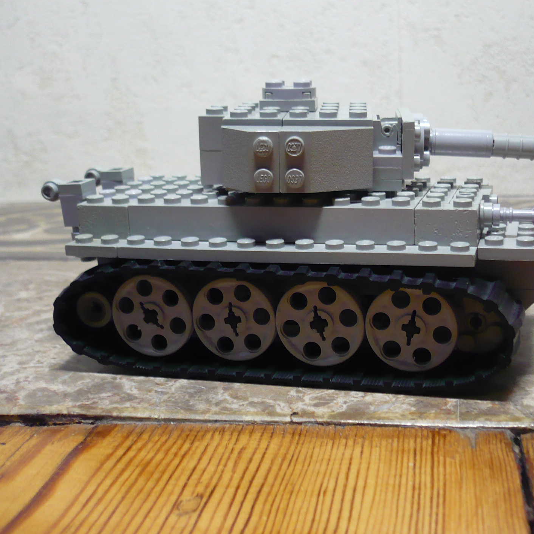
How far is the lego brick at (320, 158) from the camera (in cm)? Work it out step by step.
Edge pixels: (279, 158), (372, 158)
Real size: about 2.4 cm
Apparent size = 372 - 279 = 93 px
Focal length: about 780 px
Distance = focal length * real size / apparent size = 780 * 2.4 / 93 = 20.1 cm
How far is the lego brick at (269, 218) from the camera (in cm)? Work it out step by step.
Edge pixels: (129, 218), (414, 225)
Real size: about 7.8 cm
Apparent size = sqrt((414 - 129)^2 + (225 - 218)^2) = 285 px
Distance = focal length * real size / apparent size = 780 * 7.8 / 285 = 21.3 cm
